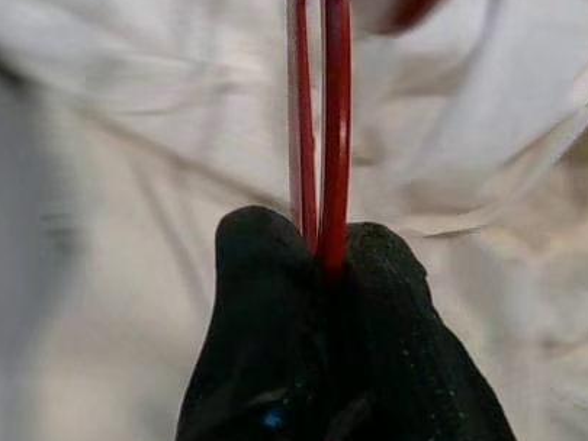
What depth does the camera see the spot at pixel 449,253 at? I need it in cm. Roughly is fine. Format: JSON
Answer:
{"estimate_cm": 23}
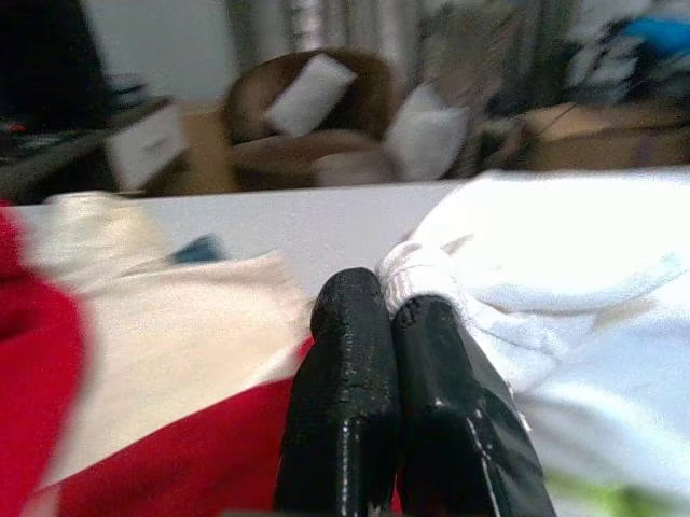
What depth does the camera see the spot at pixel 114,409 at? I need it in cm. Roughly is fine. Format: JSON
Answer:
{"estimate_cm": 20}
